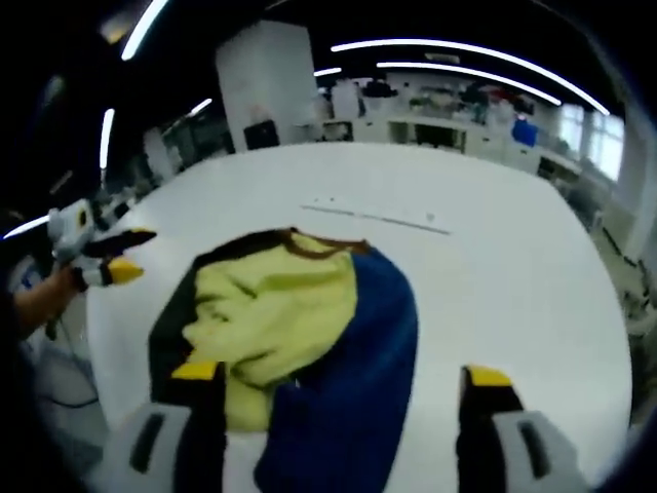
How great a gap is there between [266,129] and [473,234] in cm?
264.5

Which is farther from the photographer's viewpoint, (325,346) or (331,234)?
(331,234)

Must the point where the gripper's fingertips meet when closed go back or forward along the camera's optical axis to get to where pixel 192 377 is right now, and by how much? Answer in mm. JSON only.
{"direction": "back", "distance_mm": 52}

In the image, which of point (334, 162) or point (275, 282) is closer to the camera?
point (275, 282)

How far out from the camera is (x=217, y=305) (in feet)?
0.79

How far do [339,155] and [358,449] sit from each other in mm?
815

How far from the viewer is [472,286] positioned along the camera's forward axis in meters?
0.24

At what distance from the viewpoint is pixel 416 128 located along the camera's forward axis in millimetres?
2488

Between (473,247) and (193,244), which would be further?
(193,244)

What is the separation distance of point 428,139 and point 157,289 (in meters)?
3.34

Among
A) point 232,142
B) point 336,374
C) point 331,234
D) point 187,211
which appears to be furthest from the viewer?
point 232,142

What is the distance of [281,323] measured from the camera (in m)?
0.19

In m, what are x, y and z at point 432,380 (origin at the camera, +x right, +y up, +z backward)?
(0.089, -0.106, -0.167)

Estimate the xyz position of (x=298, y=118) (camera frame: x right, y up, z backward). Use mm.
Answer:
(-540, 2030, -2410)

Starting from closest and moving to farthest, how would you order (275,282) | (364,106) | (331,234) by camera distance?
(275,282), (331,234), (364,106)

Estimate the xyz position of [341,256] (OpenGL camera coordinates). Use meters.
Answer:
(0.005, 0.013, -0.278)

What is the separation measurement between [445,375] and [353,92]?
96.84 inches

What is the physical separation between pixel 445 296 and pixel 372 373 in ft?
0.45

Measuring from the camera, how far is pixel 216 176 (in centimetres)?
84.9

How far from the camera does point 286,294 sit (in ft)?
0.76

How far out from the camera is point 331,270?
0.883 feet

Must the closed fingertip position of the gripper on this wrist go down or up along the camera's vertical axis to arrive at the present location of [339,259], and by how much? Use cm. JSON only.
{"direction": "up", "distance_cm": 6.5}

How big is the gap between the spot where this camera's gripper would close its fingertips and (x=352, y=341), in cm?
6.2

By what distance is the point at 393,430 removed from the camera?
133mm

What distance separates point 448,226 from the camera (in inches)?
13.10

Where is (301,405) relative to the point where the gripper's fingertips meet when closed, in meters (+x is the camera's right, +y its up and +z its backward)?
(-0.038, -0.047, -0.006)

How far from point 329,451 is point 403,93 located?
6087 mm
